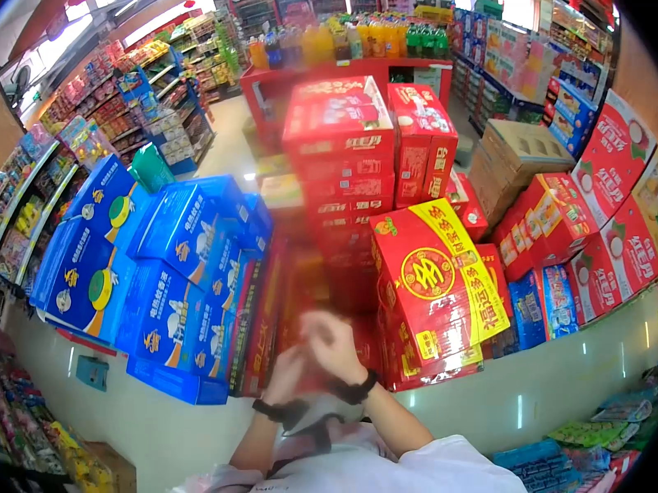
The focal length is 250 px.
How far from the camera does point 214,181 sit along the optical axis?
386mm

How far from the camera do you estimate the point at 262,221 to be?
0.528m

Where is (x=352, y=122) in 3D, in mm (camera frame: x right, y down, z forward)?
(44, -223, 417)

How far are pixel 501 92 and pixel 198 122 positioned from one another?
3.318 meters

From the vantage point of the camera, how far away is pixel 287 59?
1441mm

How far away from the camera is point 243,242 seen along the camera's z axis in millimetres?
484

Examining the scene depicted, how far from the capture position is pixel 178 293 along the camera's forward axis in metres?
0.306

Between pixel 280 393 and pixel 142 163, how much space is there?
0.505m

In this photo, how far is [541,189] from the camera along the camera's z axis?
1.979 feet

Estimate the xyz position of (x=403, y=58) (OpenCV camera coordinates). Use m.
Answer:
(0.564, -1.368, 1.404)

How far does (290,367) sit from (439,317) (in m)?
0.299

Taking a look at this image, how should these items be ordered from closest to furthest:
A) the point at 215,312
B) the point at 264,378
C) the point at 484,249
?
the point at 215,312
the point at 264,378
the point at 484,249

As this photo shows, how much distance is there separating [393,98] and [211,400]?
2.403 feet

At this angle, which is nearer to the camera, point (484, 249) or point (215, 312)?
point (215, 312)

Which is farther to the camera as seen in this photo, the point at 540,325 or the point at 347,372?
the point at 540,325

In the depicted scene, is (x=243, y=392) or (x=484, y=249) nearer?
(x=243, y=392)

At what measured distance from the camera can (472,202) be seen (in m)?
0.998

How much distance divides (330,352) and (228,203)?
301 millimetres

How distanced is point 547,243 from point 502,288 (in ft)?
0.886

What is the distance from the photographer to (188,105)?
7.296 feet

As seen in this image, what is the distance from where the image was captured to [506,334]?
0.815m

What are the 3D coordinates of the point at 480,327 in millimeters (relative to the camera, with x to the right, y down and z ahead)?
(288, 151, 400)

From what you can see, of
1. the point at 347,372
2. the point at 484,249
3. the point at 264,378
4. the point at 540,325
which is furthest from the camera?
the point at 484,249
